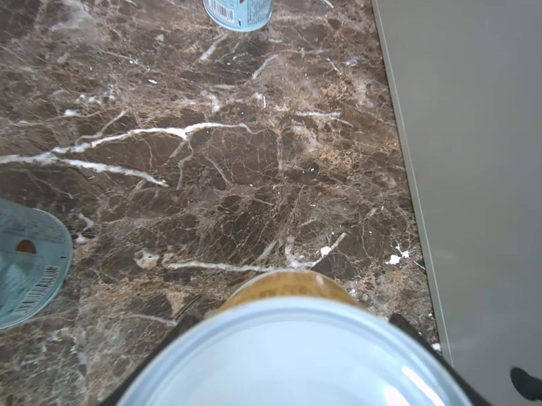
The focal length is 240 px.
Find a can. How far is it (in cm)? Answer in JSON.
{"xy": [236, 5], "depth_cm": 23.1}
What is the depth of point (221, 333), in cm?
6.1
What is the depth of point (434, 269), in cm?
20.6
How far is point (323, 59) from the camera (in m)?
0.264
